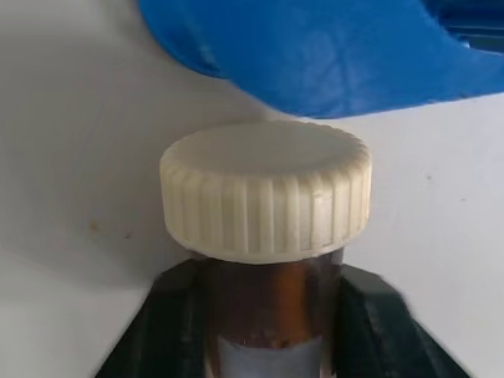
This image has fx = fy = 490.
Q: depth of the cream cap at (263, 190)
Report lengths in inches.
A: Looks like 2.7 in.
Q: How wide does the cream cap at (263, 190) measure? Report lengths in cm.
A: It's about 3.2 cm across.
